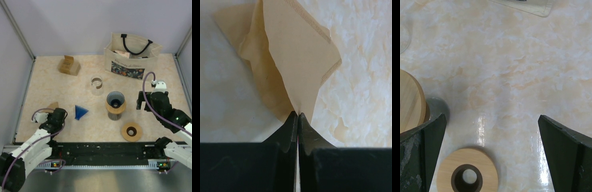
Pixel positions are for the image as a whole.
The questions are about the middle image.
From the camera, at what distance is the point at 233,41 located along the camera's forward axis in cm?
12.7

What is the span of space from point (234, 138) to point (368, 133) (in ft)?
0.758

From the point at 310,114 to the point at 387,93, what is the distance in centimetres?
19.7

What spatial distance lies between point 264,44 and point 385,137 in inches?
12.20

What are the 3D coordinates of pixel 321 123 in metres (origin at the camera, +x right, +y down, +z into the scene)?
(0.032, 0.036, 0.202)

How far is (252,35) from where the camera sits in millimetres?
134

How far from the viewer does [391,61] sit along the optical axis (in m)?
0.296

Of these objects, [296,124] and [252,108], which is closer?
[296,124]

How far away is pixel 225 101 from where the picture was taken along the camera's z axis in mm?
130

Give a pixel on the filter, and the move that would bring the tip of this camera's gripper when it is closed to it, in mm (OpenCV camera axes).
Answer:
[294, 60], offset (-3, -57, 14)

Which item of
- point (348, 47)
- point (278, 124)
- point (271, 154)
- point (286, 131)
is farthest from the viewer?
point (348, 47)

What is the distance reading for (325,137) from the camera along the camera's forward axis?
0.211 meters

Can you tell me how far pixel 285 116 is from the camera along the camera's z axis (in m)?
0.164

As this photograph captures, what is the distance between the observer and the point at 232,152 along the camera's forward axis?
3.2 centimetres

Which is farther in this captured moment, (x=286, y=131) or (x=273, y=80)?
(x=273, y=80)

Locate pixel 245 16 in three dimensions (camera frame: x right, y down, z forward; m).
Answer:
(-0.042, -0.067, 0.130)

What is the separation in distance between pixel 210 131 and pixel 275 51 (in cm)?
9.0

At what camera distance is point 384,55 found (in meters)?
0.276

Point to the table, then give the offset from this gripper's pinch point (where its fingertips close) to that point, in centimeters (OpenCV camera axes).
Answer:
(374,80), offset (13.4, -4.6, 11.8)
